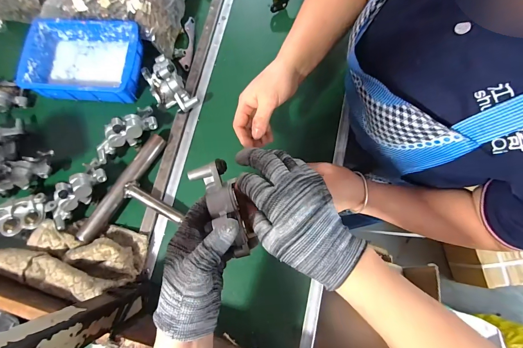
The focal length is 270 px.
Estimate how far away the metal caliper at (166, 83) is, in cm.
48.0
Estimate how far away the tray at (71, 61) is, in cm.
50.1
